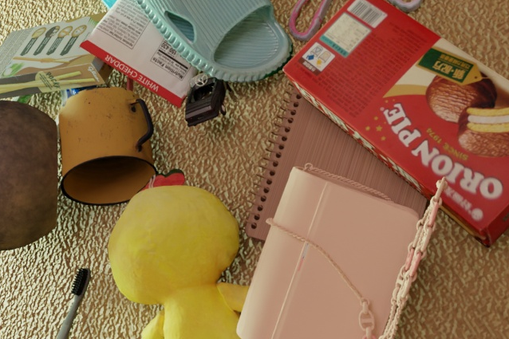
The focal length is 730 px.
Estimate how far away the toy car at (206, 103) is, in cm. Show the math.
Opposite edges: (202, 73), (202, 122)
Physical size ≈ 5.3 cm
Size in pixels = 122 − 73 = 49 px
Depth = focal length × physical size ÷ size in pixels = 730 × 5.3 ÷ 49 = 79.0 cm
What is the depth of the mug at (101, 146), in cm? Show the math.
Opposite edges: (104, 87), (104, 205)
Physical size ≈ 12.6 cm
Size in pixels = 205 − 87 = 118 px
Depth = focal length × physical size ÷ size in pixels = 730 × 12.6 ÷ 118 = 77.9 cm
